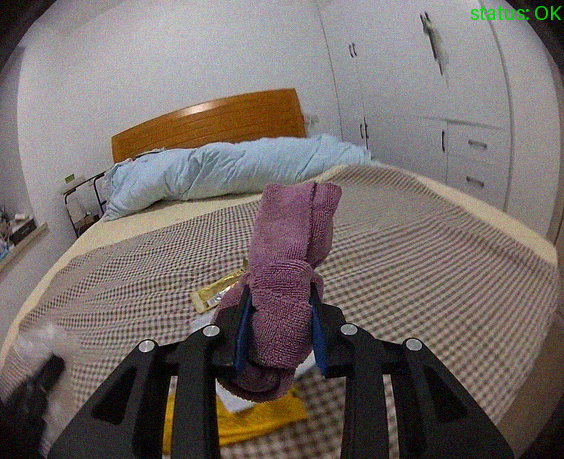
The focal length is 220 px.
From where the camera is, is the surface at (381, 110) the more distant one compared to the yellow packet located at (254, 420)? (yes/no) Yes
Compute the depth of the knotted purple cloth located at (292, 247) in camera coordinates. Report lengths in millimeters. 116
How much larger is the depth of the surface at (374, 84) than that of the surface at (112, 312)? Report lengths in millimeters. 931
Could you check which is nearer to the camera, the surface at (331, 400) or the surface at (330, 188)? surface at (330, 188)
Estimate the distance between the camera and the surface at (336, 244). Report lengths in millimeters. 430
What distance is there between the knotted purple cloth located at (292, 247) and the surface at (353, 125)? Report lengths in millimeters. 2032
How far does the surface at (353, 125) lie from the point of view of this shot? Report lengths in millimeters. 1750
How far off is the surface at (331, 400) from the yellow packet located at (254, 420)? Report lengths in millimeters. 81
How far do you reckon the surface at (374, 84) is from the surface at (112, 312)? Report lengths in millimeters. 1923
